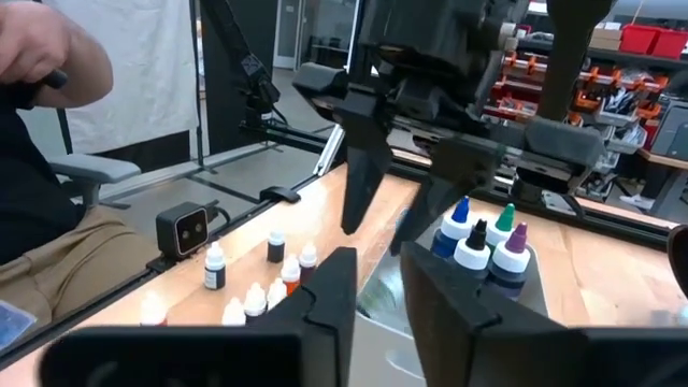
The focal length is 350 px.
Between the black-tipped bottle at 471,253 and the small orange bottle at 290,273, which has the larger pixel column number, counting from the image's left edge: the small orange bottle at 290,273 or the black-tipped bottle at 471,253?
the black-tipped bottle
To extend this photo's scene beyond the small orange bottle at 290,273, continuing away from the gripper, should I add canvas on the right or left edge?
left
